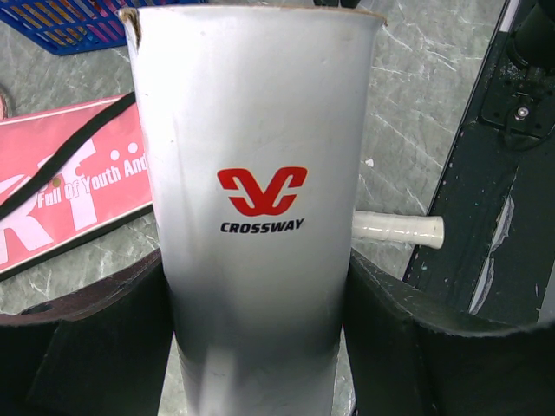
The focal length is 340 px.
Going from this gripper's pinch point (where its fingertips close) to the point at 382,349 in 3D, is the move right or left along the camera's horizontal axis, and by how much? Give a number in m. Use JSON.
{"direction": "right", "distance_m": 0.032}

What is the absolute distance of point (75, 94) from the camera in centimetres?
45.9

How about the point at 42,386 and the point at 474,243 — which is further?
the point at 474,243

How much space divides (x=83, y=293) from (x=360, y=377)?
8.4 cm

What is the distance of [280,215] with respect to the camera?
0.082 meters

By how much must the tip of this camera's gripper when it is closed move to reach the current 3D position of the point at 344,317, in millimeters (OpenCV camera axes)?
(32, 23, -22)

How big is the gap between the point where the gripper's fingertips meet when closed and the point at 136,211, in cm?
26.7

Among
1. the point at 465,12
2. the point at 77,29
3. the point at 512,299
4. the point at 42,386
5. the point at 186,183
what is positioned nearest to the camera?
the point at 42,386

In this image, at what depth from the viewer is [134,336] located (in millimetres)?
92

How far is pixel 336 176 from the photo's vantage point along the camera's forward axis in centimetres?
8.5

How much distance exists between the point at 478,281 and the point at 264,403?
0.287m

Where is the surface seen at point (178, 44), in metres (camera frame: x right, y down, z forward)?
(-0.019, -0.032, 0.066)

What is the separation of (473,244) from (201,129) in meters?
0.334

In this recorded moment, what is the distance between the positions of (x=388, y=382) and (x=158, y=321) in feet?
0.236

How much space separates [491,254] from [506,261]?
14 millimetres

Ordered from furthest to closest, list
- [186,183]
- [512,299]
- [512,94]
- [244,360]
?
[512,94] > [512,299] > [244,360] > [186,183]

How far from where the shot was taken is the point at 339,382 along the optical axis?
1.053 ft

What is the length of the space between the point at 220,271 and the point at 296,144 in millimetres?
38

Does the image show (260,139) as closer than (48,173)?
Yes

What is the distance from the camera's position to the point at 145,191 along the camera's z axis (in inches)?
14.61

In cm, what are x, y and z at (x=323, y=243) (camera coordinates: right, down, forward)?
(1.3, 0.9, 9.2)

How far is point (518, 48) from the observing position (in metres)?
0.353

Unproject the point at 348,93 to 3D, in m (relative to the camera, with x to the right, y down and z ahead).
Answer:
(0.016, -0.027, 0.077)

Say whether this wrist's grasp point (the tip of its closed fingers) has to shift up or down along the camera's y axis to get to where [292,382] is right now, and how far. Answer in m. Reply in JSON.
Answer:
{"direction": "down", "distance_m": 0.038}

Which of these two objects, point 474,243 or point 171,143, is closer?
point 171,143

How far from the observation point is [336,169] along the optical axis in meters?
0.084

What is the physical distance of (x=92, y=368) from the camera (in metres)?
0.071
